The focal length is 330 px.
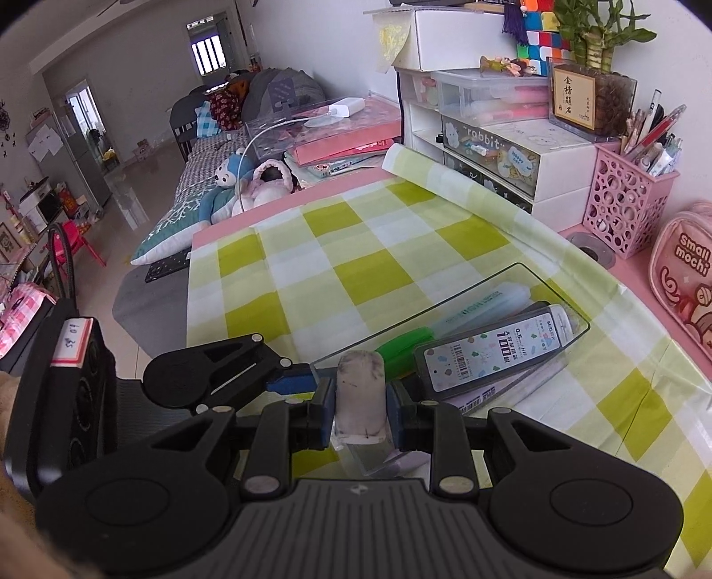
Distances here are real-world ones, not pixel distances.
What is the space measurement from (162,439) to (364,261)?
0.260 metres

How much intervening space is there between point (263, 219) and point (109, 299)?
6.919 ft

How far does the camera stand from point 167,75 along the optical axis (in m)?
3.291

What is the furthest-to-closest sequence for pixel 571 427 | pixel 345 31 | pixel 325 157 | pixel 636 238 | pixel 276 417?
1. pixel 345 31
2. pixel 325 157
3. pixel 636 238
4. pixel 571 427
5. pixel 276 417

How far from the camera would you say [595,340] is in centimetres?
21.0

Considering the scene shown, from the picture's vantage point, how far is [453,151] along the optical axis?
339 millimetres

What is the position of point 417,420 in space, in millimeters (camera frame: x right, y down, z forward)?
(19, 35, 99)

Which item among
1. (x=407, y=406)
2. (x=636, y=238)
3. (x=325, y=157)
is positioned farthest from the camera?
(x=325, y=157)

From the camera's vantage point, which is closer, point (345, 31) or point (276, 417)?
point (276, 417)

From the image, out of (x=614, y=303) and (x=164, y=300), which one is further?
(x=164, y=300)

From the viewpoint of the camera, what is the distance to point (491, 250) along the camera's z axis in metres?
0.294

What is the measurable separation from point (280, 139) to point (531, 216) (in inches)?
19.16

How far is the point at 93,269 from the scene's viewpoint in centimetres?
216.6

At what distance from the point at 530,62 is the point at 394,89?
1.395 ft

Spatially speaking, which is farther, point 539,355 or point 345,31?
point 345,31

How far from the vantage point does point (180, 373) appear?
170 mm

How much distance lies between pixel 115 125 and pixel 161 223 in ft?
15.554

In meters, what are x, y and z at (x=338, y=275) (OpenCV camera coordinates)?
(-0.018, -0.030, 0.301)

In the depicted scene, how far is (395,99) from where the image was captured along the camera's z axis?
24.74 inches

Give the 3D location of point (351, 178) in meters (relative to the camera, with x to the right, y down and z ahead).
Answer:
(-0.009, -0.179, 0.432)

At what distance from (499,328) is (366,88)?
2.674ft

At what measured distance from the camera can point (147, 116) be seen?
140.75 inches

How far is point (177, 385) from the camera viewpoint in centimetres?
16.4
